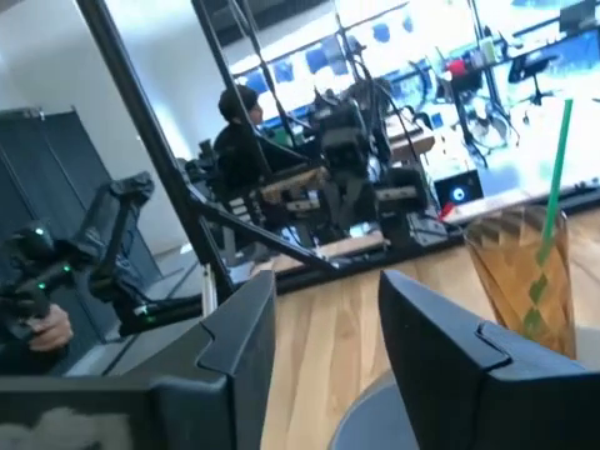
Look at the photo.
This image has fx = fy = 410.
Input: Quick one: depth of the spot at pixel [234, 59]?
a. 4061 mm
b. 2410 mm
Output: a
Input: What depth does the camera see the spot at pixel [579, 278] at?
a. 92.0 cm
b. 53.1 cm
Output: b
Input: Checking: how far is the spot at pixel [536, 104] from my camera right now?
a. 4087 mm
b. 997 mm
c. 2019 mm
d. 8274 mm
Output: a
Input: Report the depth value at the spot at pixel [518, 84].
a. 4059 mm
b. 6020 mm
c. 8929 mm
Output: a
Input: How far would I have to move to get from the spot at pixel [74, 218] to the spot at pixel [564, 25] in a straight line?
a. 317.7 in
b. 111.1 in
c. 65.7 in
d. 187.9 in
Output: d
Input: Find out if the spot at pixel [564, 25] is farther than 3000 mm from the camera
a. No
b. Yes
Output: b
